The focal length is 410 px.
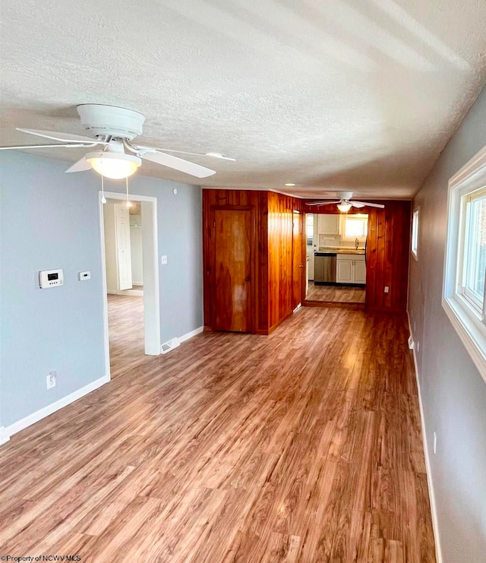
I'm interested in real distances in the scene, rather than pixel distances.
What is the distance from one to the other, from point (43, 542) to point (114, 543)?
0.36 m

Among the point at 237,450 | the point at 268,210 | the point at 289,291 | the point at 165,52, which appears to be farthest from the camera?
the point at 289,291

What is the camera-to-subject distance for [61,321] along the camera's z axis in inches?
146

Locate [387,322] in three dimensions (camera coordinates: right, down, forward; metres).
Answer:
(2.50, 0.71, 7.14)

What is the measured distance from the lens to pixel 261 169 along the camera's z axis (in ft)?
12.8

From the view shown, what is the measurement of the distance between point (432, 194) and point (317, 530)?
2.89 m

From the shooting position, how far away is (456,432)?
174cm

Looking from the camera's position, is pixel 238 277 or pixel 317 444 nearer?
pixel 317 444

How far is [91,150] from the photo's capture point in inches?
120

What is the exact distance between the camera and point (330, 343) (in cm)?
584

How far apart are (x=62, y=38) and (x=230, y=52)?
1.64 ft

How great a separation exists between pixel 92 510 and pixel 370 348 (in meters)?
4.15

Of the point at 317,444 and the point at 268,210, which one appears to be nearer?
the point at 317,444

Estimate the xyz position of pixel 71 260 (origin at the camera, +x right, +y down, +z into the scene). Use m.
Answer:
(-1.58, -0.19, 3.79)

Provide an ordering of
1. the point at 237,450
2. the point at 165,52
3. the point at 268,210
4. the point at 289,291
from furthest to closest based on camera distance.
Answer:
the point at 289,291
the point at 268,210
the point at 237,450
the point at 165,52

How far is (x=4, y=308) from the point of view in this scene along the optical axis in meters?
3.13

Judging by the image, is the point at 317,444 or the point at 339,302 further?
the point at 339,302

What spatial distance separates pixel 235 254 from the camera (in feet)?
20.7

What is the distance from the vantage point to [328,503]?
2432 millimetres

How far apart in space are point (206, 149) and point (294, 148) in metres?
0.61

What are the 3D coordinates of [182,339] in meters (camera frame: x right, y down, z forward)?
(-0.86, 0.82, 5.89)

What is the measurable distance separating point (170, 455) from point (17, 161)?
2.50 metres

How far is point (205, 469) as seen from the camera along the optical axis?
2.80 m
